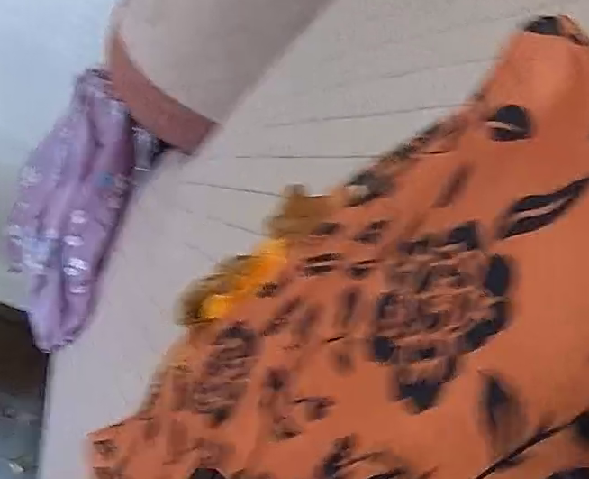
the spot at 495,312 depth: 7 inches
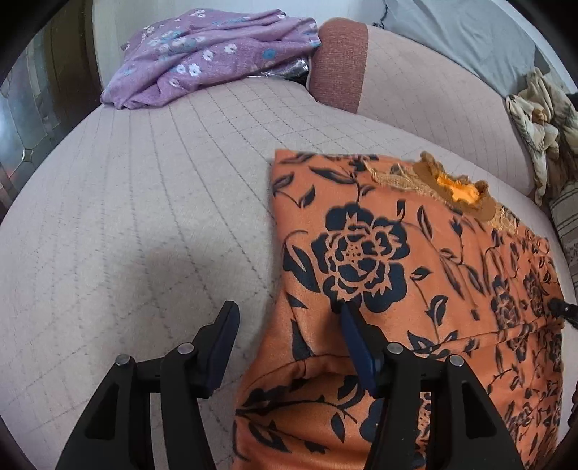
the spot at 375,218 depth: 6 inches
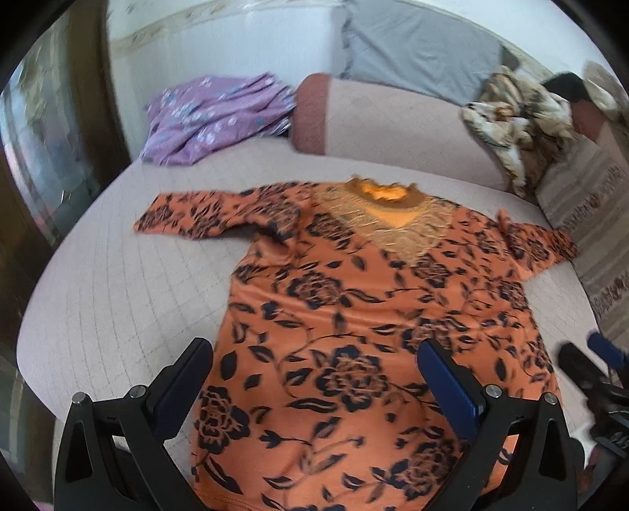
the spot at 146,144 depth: 20 inches
